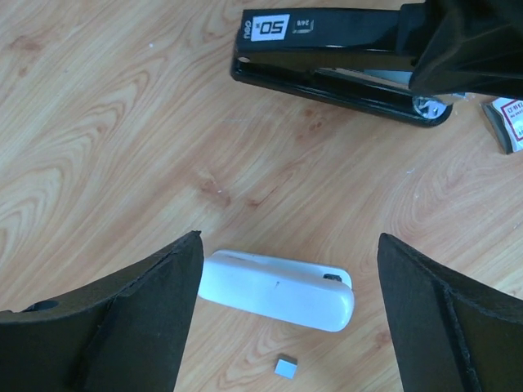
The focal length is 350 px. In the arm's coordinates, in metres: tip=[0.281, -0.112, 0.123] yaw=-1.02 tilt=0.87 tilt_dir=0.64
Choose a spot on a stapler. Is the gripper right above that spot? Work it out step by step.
Stapler: at (386, 63)
Going straight down, the gripper lands at: (303, 219)
Offset right in the image ≈ 0.044 m
Offset up in the image ≈ 0.085 m
Image right, in the arm's axes = (cos(yaw), sin(yaw)) = (cos(-1.02), sin(-1.02)) = (0.523, -0.852)
Image up, in the arm's axes = (-sin(yaw), cos(yaw)) = (0.852, 0.523)
Move = offset right · image right + offset up · image up = 0.044 · (0.523, -0.852) + 0.085 · (0.852, 0.523) = (0.095, 0.007) m
New position = tip + move = (0.281, -0.112) + (0.095, 0.007) = (0.376, -0.105) m
Length of the move = √(0.095² + 0.007²) = 0.095 m
Lined up (within 0.02 m)? 0.095 ≥ 0.02, so no
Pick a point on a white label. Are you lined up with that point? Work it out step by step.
White label: at (270, 24)
Going straight down, the gripper lands at: (303, 219)
Offset right in the image ≈ -0.015 m
Offset up in the image ≈ 0.106 m
Image right, in the arm's axes = (cos(yaw), sin(yaw)) = (cos(-1.02), sin(-1.02)) = (0.523, -0.852)
Image up, in the arm's axes = (-sin(yaw), cos(yaw)) = (0.852, 0.523)
Move = offset right · image right + offset up · image up = -0.015 · (0.523, -0.852) + 0.106 · (0.852, 0.523) = (0.082, 0.068) m
New position = tip + move = (0.281, -0.112) + (0.082, 0.068) = (0.363, -0.044) m
Length of the move = √(0.082² + 0.068²) = 0.107 m
Lined up (within 0.02 m)? 0.107 ≥ 0.02, so no
